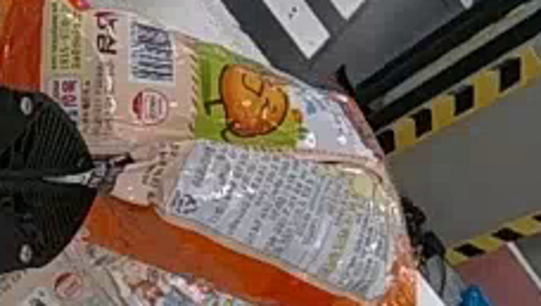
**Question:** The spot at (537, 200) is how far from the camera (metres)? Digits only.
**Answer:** 2.16

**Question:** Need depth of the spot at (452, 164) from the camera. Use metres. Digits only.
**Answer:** 2.23

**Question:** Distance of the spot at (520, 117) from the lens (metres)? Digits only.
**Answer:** 2.04

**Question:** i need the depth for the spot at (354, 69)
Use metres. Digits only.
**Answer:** 2.78

